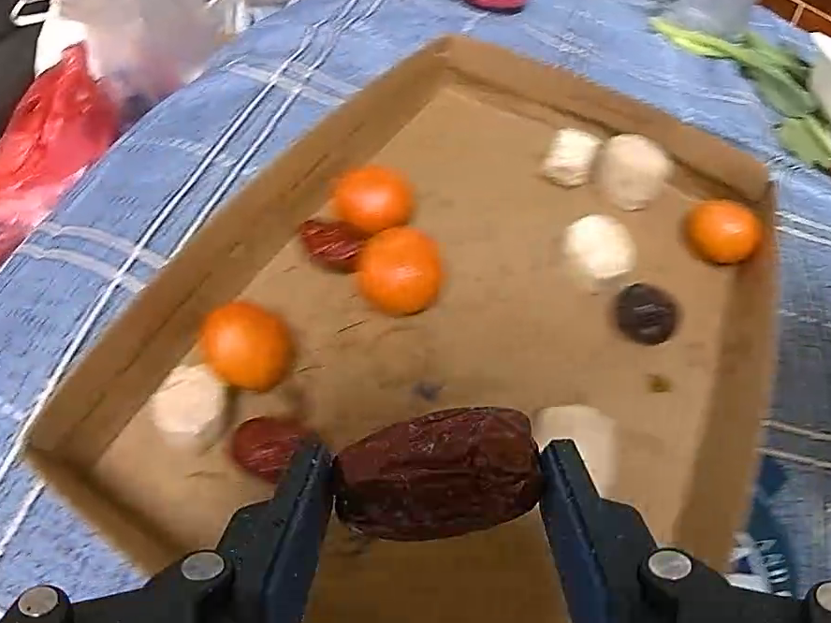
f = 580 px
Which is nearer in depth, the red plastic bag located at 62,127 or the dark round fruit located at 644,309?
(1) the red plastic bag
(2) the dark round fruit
2
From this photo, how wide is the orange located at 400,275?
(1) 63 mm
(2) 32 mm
2
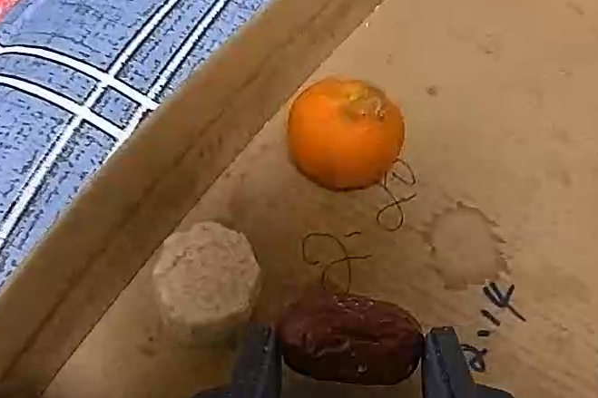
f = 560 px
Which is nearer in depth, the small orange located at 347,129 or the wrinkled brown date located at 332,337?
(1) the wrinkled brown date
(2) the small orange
1
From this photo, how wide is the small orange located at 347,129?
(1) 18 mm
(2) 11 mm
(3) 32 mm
3
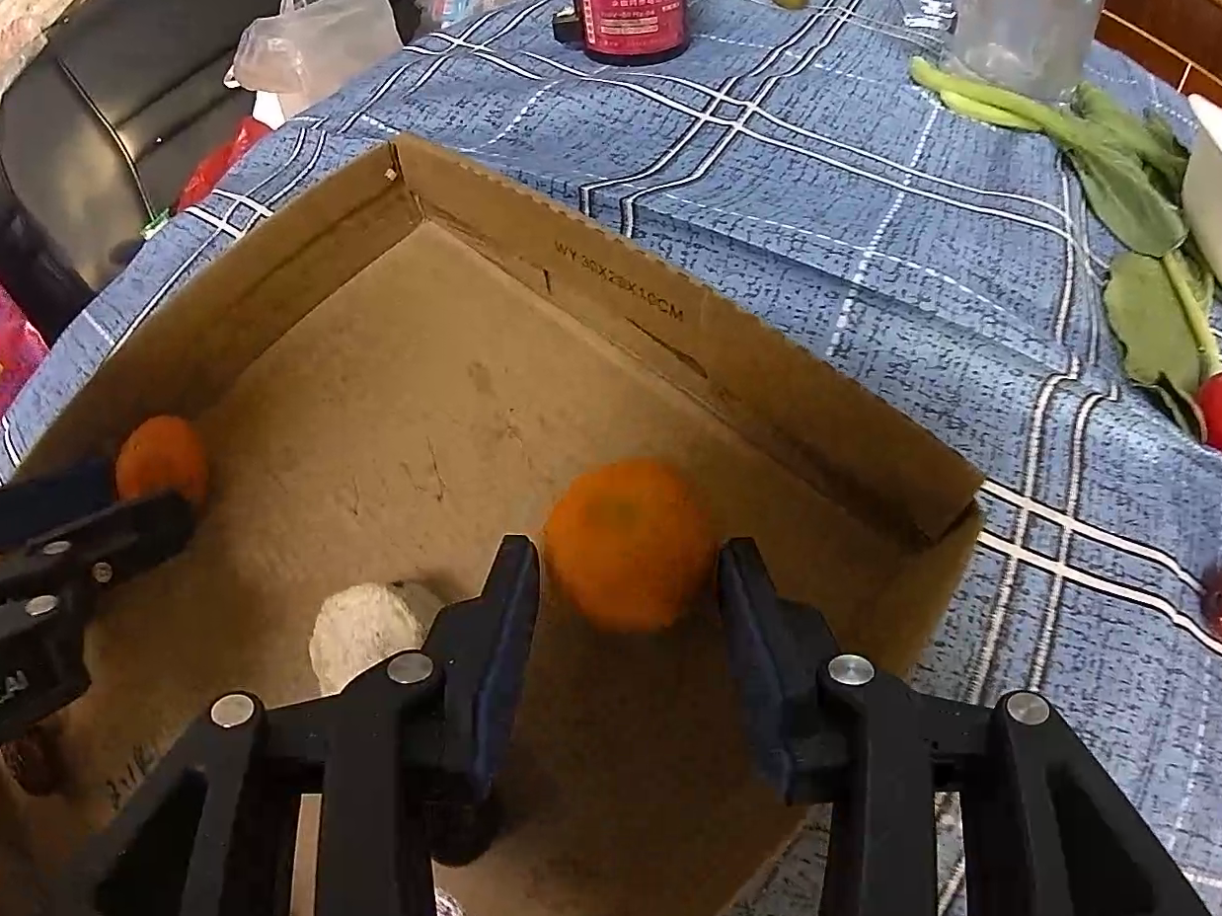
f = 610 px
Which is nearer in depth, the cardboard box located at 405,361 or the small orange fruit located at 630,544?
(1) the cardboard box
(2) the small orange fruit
2
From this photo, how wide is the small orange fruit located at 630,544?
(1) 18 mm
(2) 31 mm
2
